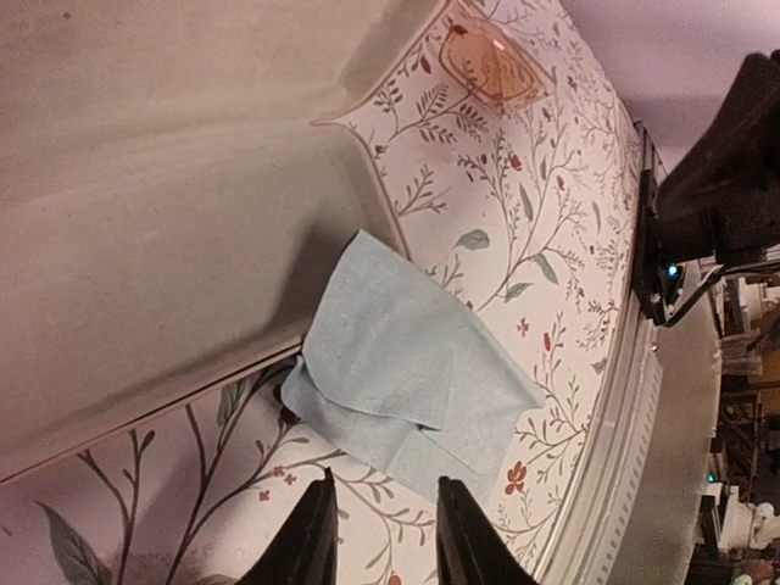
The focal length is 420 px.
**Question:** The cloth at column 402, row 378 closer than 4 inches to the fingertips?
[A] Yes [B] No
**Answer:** A

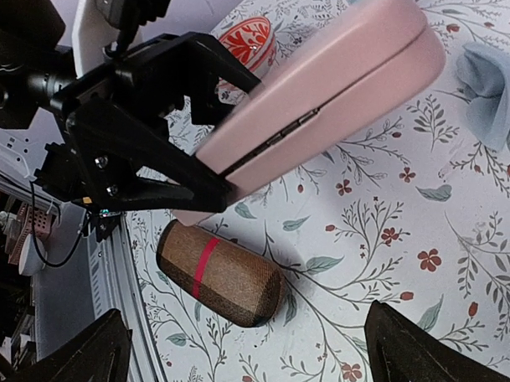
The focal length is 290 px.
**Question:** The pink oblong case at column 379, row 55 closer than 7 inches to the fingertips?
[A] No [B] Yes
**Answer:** B

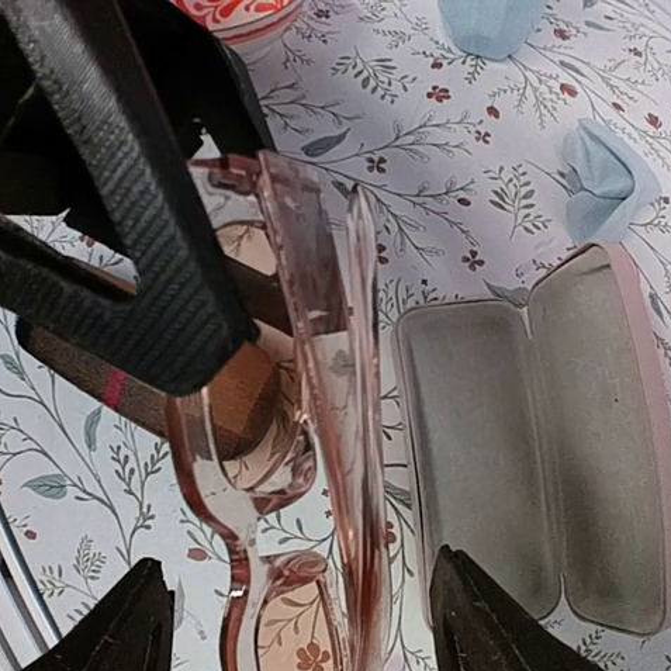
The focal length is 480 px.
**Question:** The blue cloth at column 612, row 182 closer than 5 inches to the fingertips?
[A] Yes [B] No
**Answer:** B

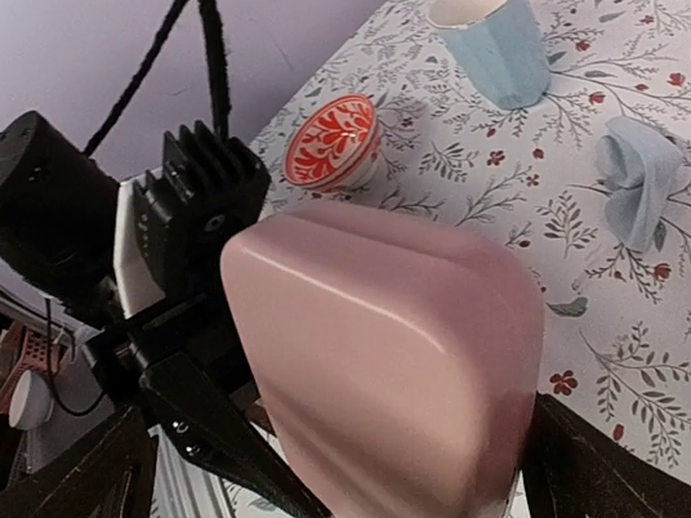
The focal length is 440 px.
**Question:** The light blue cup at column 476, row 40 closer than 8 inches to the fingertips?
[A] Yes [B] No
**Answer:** B

